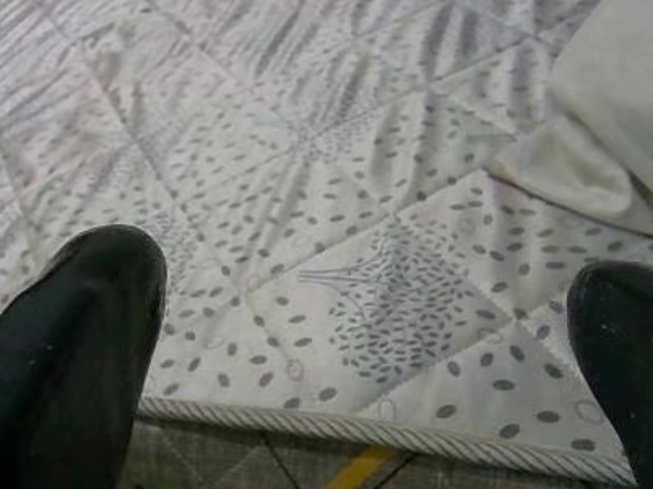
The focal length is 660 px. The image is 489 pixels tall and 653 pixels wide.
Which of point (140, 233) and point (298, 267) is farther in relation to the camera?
point (298, 267)

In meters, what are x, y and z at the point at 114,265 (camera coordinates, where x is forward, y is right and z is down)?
(0.086, -0.028, 0.003)

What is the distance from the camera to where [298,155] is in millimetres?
439

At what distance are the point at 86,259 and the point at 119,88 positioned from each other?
20.73 inches

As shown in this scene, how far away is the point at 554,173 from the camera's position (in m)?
0.368

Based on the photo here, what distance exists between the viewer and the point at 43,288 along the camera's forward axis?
77mm

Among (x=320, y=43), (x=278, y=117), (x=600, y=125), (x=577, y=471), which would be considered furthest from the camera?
(x=320, y=43)

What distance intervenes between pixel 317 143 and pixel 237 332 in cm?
15.8

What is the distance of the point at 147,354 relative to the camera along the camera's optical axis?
0.100m

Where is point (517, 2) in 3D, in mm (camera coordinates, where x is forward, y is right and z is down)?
(528, 154, -196)

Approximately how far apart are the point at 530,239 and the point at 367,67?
0.721ft

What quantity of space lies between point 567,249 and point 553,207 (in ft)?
0.110

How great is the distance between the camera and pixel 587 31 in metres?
0.333

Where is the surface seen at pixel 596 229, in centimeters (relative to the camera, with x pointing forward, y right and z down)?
(34.0, 14.0, -0.8)

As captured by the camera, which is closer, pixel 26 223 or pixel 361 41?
pixel 26 223

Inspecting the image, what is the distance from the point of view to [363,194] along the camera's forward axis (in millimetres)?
397

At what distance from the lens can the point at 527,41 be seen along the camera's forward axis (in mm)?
483

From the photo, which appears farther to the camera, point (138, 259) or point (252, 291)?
point (252, 291)

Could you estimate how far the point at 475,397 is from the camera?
0.285 metres

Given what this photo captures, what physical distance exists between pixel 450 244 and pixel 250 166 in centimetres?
15.6

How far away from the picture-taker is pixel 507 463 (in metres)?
0.262

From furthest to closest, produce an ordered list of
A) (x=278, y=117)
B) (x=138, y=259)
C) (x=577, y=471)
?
(x=278, y=117) → (x=577, y=471) → (x=138, y=259)

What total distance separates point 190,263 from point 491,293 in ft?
0.564
